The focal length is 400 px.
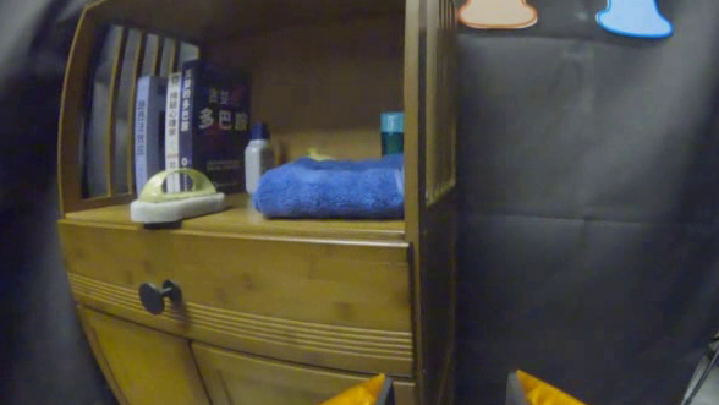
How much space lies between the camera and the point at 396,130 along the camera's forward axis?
2.082 feet

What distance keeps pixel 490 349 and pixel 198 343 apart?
62.0 cm

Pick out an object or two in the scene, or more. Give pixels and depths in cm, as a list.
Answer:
- dark book (221,121): 73.3 cm

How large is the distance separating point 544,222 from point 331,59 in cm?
55.1

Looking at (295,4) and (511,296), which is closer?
(295,4)

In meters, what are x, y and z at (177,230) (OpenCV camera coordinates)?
(-0.209, 0.032, 0.422)

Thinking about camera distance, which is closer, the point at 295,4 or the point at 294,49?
the point at 295,4

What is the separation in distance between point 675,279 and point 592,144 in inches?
15.76

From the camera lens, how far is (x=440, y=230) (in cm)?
49.9

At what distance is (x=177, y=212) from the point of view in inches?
17.25

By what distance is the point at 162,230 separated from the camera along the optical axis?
0.43m

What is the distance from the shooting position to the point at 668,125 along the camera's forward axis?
23.32 inches

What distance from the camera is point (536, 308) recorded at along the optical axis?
2.428ft

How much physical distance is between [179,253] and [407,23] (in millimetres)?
363

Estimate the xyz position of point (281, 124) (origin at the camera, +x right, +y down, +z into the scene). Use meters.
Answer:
(-0.162, -0.179, 0.787)

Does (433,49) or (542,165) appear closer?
(433,49)

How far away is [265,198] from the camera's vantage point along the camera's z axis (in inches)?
16.58

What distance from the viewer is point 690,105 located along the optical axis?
1.862 ft
